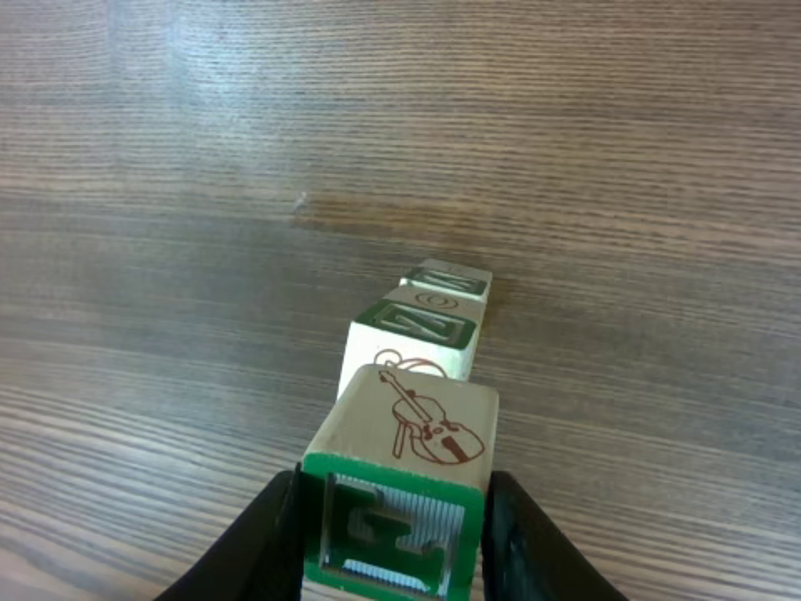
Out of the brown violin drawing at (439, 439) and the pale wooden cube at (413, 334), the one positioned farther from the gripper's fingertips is the pale wooden cube.
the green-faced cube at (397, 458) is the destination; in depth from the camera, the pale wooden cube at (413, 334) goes closer
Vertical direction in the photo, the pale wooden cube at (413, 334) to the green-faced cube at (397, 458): down.
